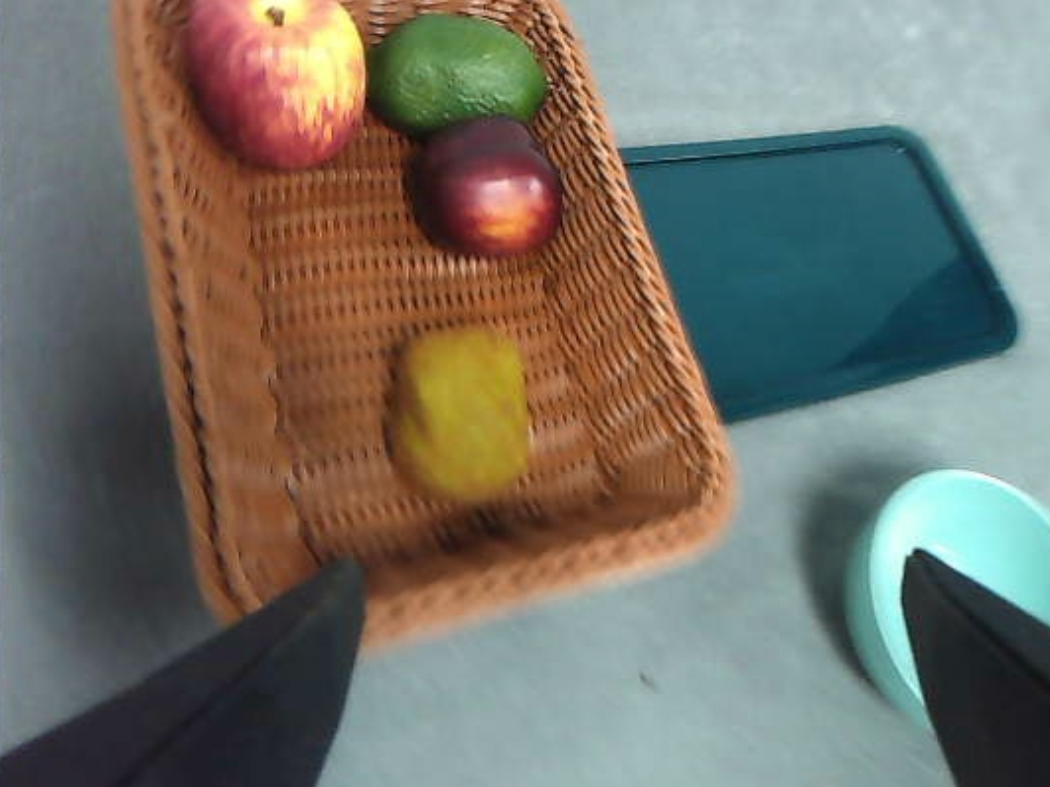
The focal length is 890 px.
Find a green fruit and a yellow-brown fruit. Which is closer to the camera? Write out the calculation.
Green fruit: pixel (458, 71), depth ≈ 40.0 cm
Yellow-brown fruit: pixel (460, 411), depth ≈ 33.5 cm
Compare the depths: 33.5 < 40.0
Closer: yellow-brown fruit
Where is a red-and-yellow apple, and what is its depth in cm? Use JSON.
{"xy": [277, 66], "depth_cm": 35.2}
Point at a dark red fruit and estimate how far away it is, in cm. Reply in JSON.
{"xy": [488, 186], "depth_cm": 37.7}
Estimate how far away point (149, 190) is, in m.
0.328
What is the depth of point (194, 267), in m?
0.328
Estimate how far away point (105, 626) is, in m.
0.319
